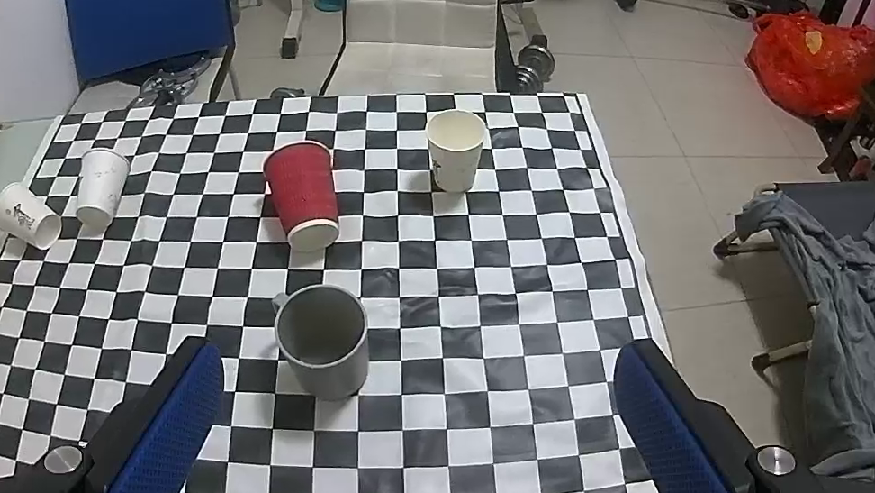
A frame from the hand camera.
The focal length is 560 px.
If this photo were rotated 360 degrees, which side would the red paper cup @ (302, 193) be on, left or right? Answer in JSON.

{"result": "left"}

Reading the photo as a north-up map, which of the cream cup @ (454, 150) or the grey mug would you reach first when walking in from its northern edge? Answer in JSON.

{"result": "the cream cup"}

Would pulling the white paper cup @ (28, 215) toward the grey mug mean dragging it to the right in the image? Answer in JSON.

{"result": "yes"}

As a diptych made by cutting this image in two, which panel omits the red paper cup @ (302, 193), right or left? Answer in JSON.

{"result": "right"}

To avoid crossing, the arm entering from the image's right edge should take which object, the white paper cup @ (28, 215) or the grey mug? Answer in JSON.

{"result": "the grey mug"}

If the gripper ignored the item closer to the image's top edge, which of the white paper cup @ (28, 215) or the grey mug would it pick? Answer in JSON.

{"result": "the grey mug"}

